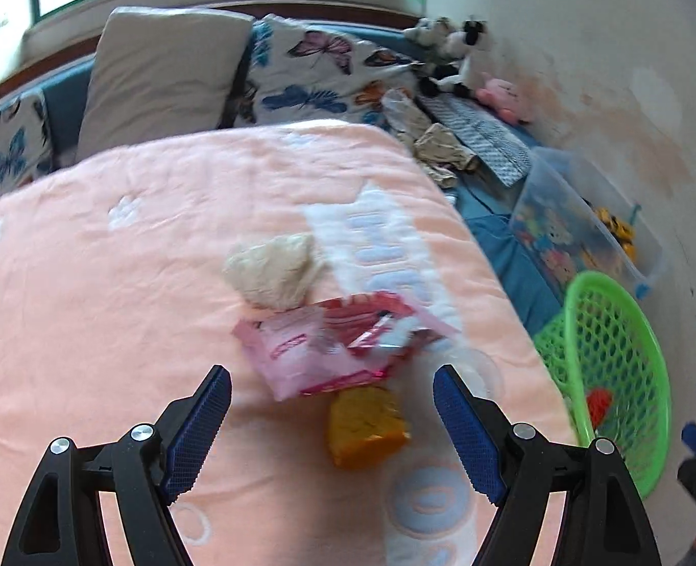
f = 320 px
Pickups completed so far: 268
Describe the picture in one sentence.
Two gripper fingers reach over a peach quilted cover holding a shiny pink wrapper, an orange-yellow block and a crumpled pale item, with cushions, soft toys and containers behind.
What distance is pixel column 315, row 504 from the camera at? Tell me briefly.
About 14.4 cm.
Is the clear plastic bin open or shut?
The clear plastic bin is open.
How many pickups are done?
268 pickups
What distance separates the peach blanket seen at column 101, row 272 from the camera? Tell me briefly.
Roughly 20.3 cm.
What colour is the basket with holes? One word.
Green
Which object lies further away from the lens, the butterfly cushion seen at column 311, row 77 or the spot seen at column 364, row 425? Answer in a sentence.
That would be the butterfly cushion.
What's the distance from my viewpoint to the crumpled beige tissue seen at column 272, row 269? Answer in a sentence.
I'd say 17.9 cm.
